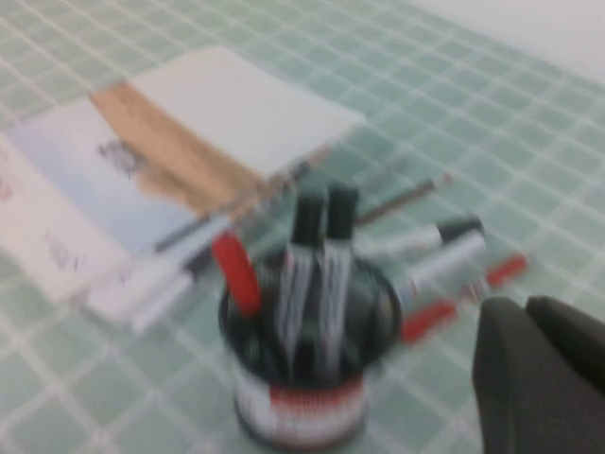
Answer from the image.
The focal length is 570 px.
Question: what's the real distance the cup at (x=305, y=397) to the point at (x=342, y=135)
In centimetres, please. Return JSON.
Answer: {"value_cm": 31.4}

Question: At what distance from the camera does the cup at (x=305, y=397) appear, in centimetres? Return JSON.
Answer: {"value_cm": 29.0}

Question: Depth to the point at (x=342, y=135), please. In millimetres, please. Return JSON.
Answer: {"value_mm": 546}

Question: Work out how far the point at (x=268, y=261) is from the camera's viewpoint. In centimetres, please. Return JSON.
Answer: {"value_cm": 31.9}

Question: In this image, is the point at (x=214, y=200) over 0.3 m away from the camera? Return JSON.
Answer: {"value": true}

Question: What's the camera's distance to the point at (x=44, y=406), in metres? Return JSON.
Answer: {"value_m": 0.357}

